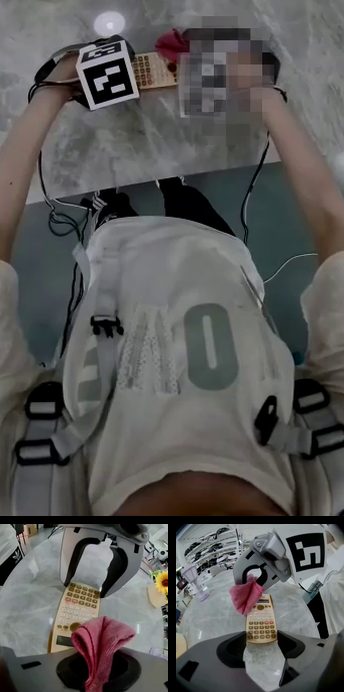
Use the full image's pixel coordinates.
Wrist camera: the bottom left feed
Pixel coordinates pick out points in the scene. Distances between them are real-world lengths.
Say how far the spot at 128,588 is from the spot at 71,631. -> 0.217 meters.
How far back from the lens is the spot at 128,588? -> 0.187 meters.
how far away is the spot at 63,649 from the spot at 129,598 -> 0.219 meters.
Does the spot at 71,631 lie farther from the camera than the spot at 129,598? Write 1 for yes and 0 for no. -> 0
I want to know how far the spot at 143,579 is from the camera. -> 0.239 meters.
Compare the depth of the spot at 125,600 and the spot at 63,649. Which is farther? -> The spot at 125,600.
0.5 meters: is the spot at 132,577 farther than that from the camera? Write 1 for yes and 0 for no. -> 0
